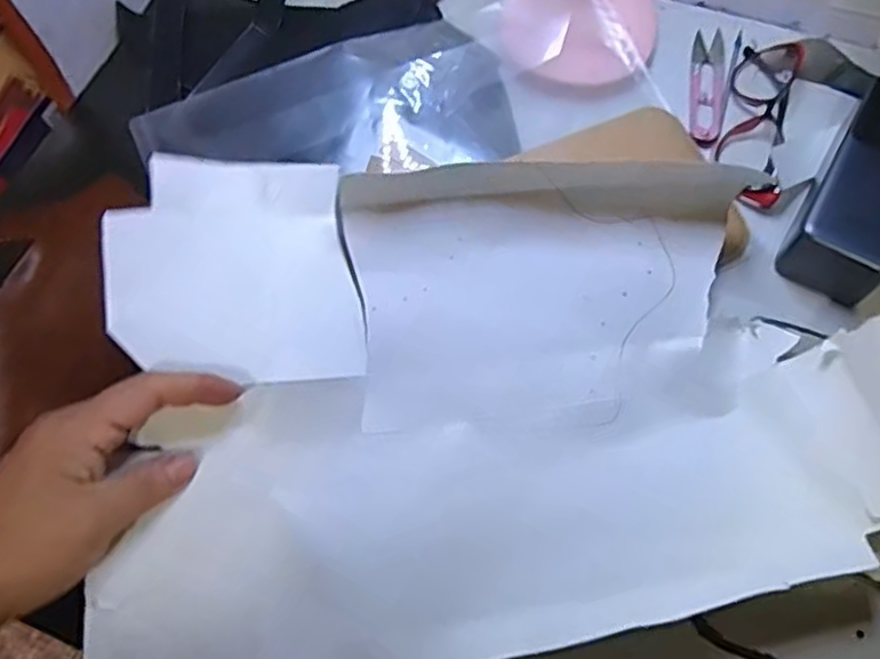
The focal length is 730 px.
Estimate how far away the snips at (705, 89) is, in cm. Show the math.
Endpoints: (716, 29), (713, 146)
Real size: about 8.0 cm
Size in pixels = sqrt((716 - 713)^2 + (146 - 29)^2) = 117 px
Distance = focal length * real size / size in pixels = 730 * 8.0 / 117 = 49.9 cm
